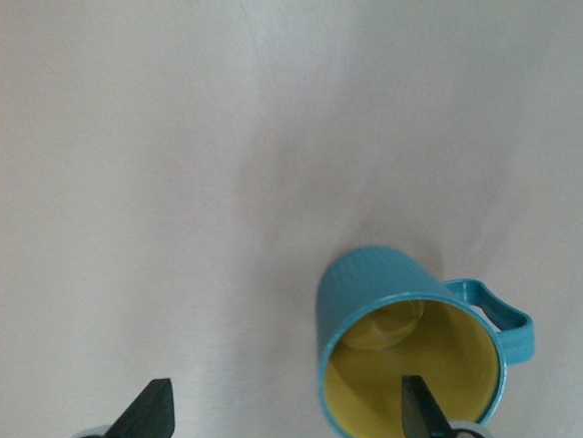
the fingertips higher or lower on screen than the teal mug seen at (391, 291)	lower
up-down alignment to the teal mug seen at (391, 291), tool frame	1.4 in up
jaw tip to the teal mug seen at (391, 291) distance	2.4 in
